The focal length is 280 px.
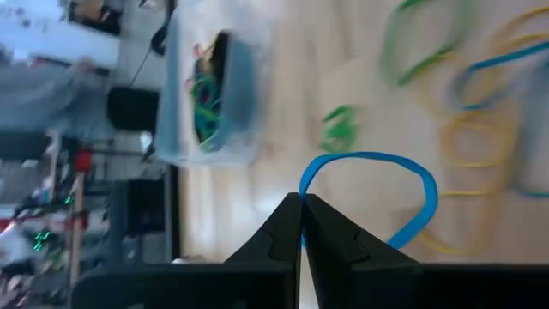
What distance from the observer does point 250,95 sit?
32.8cm

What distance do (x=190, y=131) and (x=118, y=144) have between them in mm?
3856

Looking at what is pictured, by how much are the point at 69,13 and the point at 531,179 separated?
6.057 metres

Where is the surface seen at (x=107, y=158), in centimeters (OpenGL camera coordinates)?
(-228.1, -1.5, -371.5)

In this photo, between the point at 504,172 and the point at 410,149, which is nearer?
the point at 504,172

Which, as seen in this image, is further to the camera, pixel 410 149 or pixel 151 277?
pixel 410 149

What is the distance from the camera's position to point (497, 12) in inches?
6.19

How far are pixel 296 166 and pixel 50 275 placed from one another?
378.2 cm

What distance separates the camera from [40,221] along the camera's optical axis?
2894mm

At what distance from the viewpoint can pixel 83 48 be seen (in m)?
4.630

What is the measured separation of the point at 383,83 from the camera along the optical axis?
0.210 m

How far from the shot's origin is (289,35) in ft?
0.990

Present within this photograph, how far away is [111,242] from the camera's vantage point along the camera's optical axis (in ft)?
8.471

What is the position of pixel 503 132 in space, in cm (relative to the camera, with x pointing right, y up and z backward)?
(12.4, 1.3, -15.1)

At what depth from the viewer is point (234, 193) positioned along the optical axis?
1.200ft

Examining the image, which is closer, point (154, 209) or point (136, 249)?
point (154, 209)

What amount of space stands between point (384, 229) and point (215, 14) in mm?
420
